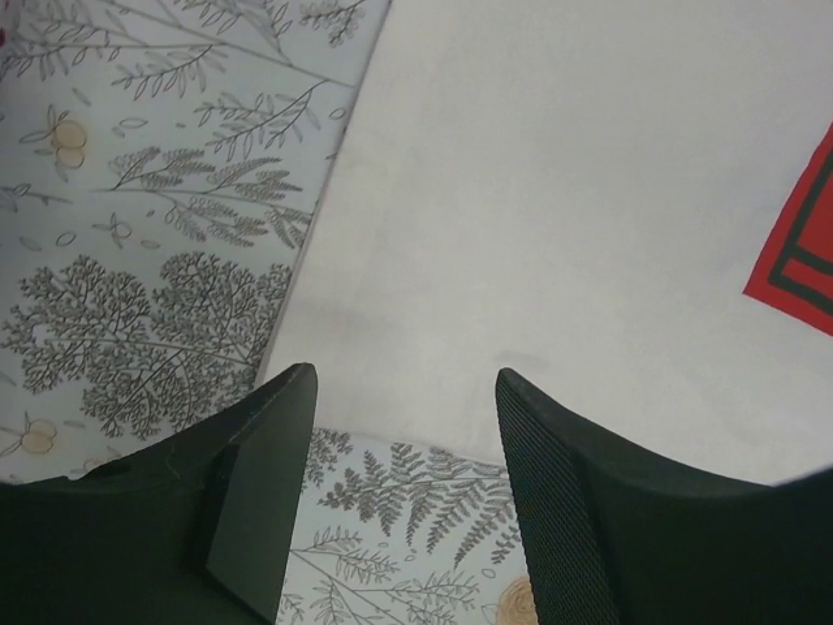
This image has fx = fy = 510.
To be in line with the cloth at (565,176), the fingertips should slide 7 centimetres right.
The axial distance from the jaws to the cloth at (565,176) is 11 centimetres.
